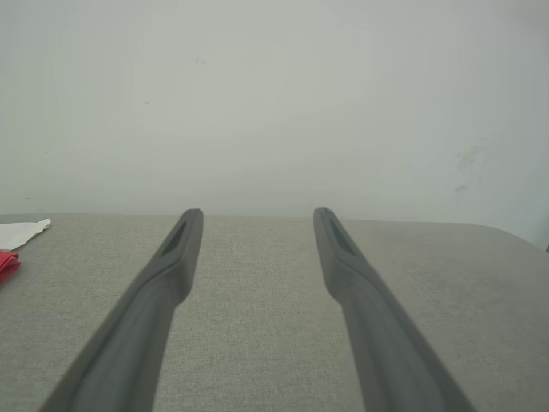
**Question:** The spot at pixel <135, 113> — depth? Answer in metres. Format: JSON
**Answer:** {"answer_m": 0.563}

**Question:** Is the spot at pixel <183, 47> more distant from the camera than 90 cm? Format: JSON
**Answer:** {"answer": false}

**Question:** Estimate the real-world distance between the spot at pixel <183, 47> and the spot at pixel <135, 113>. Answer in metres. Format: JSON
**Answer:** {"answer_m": 0.167}

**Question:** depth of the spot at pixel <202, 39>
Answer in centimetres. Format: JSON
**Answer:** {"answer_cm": 53.1}

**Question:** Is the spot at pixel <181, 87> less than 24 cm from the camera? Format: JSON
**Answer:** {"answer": false}

